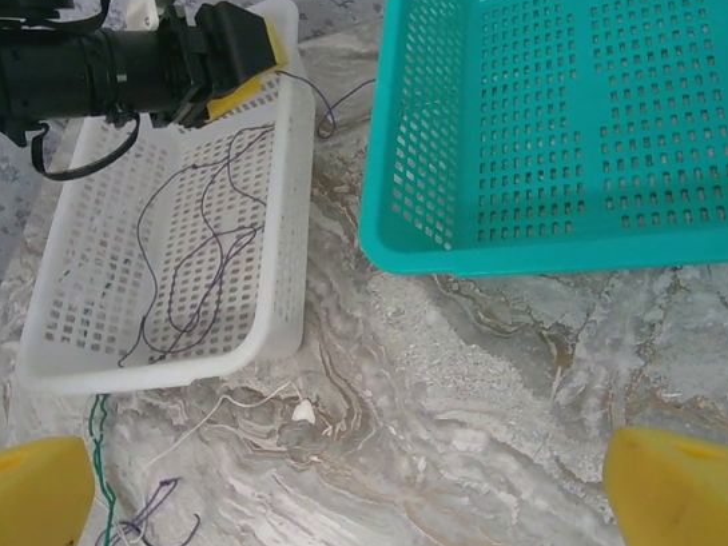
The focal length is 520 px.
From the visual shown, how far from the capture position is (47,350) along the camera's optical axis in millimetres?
439

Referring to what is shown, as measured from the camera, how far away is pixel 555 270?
26.7 cm

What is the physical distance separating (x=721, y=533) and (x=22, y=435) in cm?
65.9

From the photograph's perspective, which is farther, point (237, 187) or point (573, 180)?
point (237, 187)

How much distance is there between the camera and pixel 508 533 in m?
0.33

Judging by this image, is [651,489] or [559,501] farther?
[559,501]

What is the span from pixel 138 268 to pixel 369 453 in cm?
30.8

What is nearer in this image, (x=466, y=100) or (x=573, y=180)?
(x=573, y=180)

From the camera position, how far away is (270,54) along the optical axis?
1.230ft

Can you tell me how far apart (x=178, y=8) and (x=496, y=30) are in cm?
27.9

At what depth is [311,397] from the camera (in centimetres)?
41.9

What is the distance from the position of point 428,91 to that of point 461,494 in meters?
0.29

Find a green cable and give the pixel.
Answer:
(98, 458)

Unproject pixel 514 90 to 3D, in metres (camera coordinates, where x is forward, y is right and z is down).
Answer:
(0.440, 0.127, -0.154)

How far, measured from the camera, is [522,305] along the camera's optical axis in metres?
0.37

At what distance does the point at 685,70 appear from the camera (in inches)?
14.92

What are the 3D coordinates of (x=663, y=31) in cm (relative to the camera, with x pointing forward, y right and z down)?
(39.8, 22.8, -18.4)

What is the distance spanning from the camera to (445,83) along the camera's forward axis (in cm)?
43.0

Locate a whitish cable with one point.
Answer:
(302,409)
